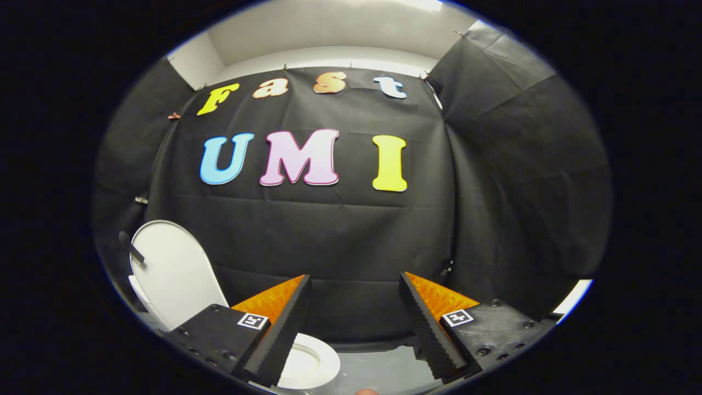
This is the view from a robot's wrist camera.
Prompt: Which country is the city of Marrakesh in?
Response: Marrakesh is in Morocco.

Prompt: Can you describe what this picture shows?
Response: A fisheye view shows a two-fingered gripper with orange parts in front of black cloth bearing colourful letters that spell "Fast UMI", with a white toilet-like object having a raised lid at the lower left.

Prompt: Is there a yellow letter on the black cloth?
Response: Yes, there is.

Prompt: From this vantage point, how far off is the point at (340, 241)? Use a full sentence.
Response: In this image, the depth of the point at (340, 241) is roughly 73.3 centimetres.

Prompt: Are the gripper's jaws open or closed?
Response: The gripper's jaws are open.

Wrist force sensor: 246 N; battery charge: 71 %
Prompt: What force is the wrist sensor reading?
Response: 246 N

Prompt: Judge whether point (341, 281) lies more than 100 centimetres away from the camera.
Response: no

Prompt: Which of these is closer to the viewer: point (360, 319) or point (257, 100)? Use a full sentence.
Response: From the camera's viewpoint, the closer of point (360, 319) and point (257, 100) is point (360, 319).

